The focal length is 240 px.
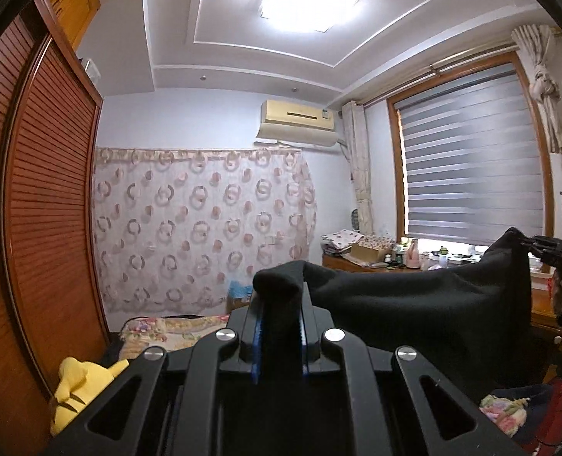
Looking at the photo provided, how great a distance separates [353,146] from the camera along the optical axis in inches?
92.32

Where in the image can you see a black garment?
(419, 301)

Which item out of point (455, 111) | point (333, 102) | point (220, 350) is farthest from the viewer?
point (333, 102)

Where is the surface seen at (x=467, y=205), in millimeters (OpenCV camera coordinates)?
(1476, -176, 1443)

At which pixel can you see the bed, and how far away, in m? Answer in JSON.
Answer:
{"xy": [160, 329], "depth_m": 1.223}

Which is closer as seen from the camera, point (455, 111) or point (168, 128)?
point (455, 111)

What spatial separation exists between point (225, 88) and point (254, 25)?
943 millimetres

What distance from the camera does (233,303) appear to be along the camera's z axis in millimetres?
2075

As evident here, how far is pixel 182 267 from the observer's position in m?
2.031

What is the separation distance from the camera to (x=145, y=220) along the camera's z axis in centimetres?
188.2

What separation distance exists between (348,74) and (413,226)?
160.7cm

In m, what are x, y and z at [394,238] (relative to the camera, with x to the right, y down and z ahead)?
(1.116, 0.099, 2.137)

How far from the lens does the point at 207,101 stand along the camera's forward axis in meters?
2.041

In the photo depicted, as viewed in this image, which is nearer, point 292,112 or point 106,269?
point 106,269

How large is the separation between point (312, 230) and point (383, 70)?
1.789 metres

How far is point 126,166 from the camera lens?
1.776 m

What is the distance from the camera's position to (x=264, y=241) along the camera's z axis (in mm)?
2334

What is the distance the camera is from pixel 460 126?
1383 millimetres

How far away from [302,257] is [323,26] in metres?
2.137
